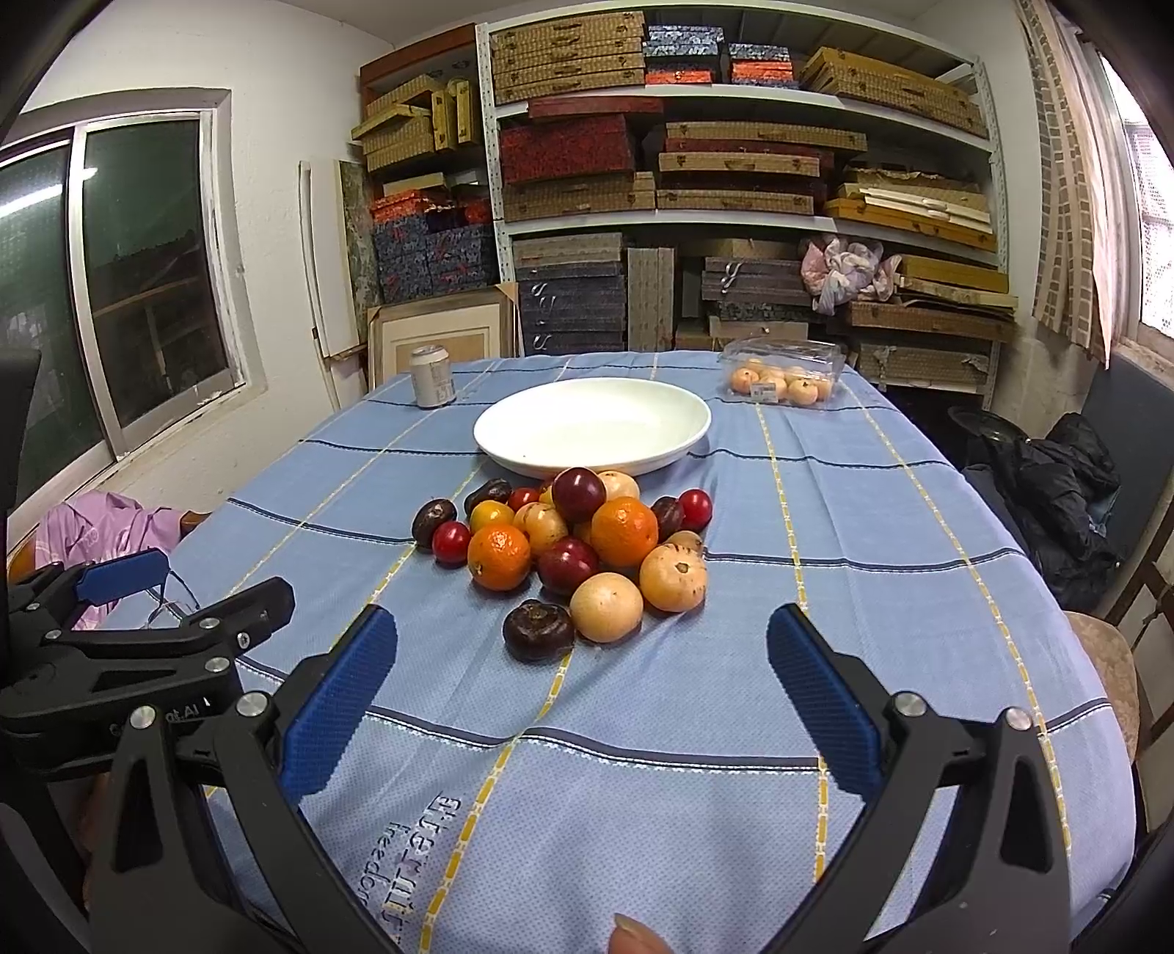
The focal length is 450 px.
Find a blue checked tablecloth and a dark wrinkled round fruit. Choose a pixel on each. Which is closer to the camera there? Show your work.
Blue checked tablecloth: at (844, 514), depth: about 34.5 cm
Dark wrinkled round fruit: at (538, 630), depth: about 25.2 cm
Compare the depths: 25.2 < 34.5
Closer to the camera: dark wrinkled round fruit
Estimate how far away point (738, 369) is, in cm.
61.8
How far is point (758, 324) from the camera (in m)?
1.372
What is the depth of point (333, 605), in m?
0.304
